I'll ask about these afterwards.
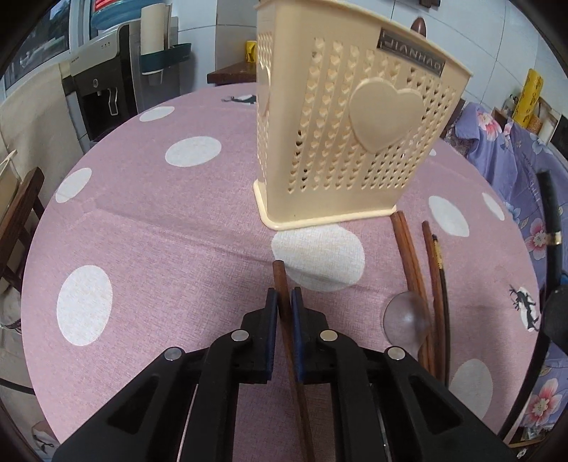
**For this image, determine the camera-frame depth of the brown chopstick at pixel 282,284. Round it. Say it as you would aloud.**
Thirteen centimetres.

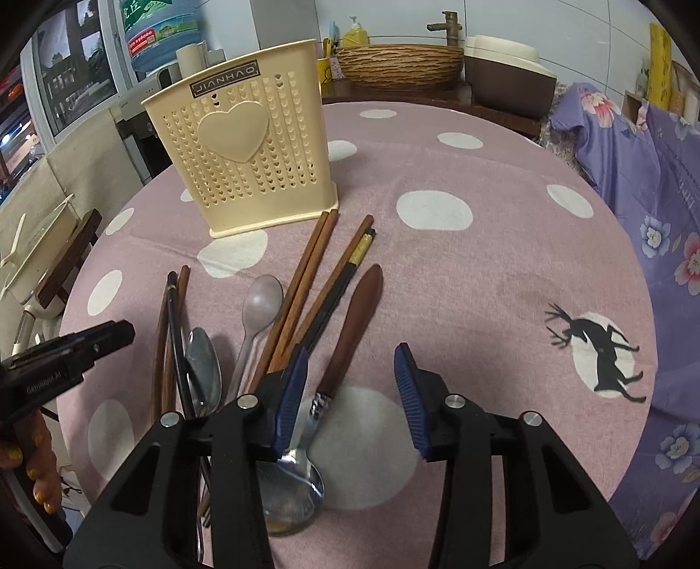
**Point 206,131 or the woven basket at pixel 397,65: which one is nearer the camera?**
Point 206,131.

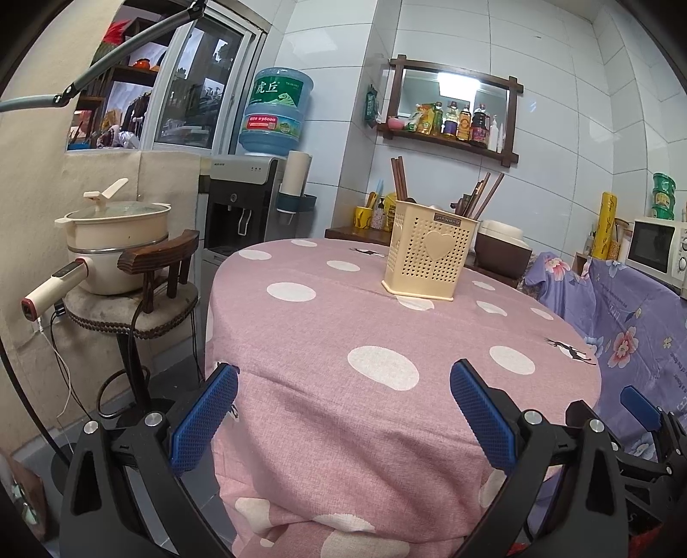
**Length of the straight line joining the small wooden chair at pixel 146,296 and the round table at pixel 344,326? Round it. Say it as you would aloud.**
Forty centimetres.

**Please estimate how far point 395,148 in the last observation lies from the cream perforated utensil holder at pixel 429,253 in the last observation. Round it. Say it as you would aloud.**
One hundred thirteen centimetres.

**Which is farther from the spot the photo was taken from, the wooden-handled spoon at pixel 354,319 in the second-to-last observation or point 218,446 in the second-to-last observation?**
The wooden-handled spoon at pixel 354,319 in the second-to-last observation.

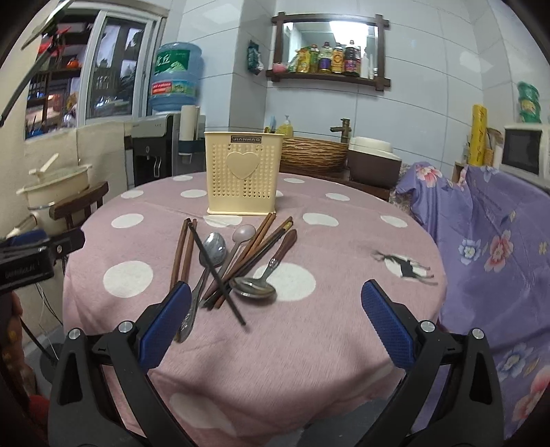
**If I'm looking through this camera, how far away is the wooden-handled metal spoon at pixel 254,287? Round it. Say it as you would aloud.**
Twenty-one centimetres.

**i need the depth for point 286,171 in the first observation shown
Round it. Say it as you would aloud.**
Thirteen centimetres.

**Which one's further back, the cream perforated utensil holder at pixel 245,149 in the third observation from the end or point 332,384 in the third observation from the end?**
The cream perforated utensil holder at pixel 245,149 in the third observation from the end.

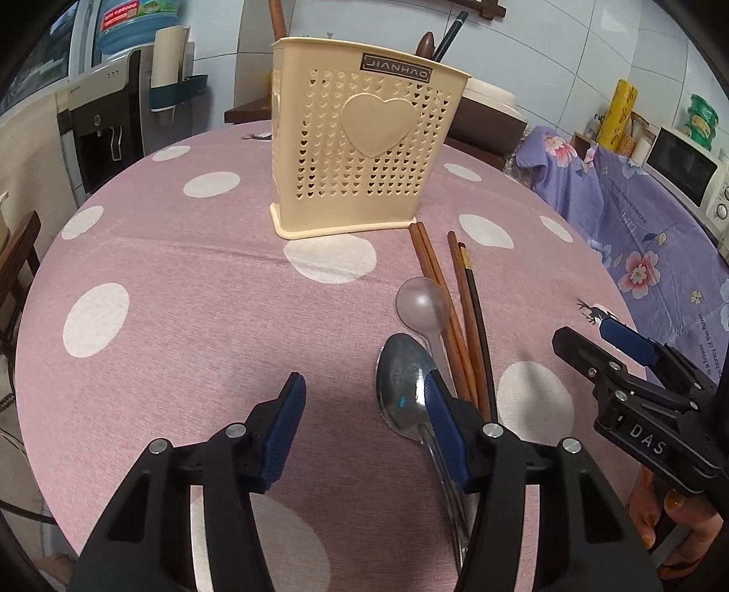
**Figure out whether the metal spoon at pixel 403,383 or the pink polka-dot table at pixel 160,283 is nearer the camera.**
The metal spoon.

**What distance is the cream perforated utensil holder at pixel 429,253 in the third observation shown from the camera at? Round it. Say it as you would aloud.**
Forty-two centimetres.

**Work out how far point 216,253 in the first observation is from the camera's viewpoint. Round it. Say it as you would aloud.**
Fifteen centimetres.

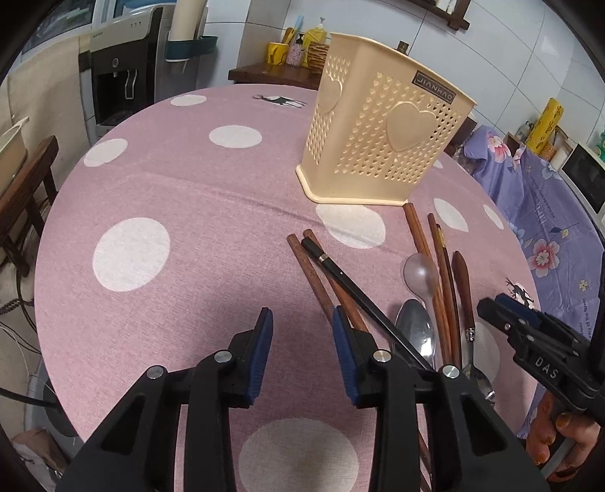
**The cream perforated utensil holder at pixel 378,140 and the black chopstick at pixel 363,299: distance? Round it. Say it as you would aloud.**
Thirteen centimetres.

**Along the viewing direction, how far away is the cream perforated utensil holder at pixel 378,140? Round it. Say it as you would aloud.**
Seventeen centimetres.

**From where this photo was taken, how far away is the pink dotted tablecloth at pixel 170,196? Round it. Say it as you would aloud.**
Eighteen centimetres.

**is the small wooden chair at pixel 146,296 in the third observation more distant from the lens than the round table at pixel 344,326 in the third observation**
Yep.

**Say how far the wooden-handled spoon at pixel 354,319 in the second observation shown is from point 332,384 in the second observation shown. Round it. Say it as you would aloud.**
Four centimetres.

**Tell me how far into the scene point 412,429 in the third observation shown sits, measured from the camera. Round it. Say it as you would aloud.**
Seventeen centimetres.

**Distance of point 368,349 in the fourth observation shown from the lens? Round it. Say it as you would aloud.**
Fifteen centimetres.

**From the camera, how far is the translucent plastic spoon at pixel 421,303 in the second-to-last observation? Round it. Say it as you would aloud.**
Seventeen centimetres.

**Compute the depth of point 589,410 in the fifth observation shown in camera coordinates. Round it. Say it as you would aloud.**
Fifteen centimetres.

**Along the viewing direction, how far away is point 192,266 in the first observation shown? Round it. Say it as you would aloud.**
Fourteen centimetres.

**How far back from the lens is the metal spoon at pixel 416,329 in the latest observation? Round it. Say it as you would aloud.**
Fourteen centimetres.

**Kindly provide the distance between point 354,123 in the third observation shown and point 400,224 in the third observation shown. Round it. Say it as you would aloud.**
Eighty-four centimetres.

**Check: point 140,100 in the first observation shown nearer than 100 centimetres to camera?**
Yep.

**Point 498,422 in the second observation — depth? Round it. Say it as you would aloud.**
Six centimetres.

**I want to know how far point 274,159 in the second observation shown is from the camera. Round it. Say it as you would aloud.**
Nineteen centimetres.

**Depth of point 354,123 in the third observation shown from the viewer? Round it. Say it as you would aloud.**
Ninety-nine centimetres.

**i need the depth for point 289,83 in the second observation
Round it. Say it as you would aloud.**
Fourteen centimetres.

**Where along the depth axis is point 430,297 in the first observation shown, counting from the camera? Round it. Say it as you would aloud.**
Fourteen centimetres.

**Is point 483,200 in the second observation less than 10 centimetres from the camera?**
Nope.

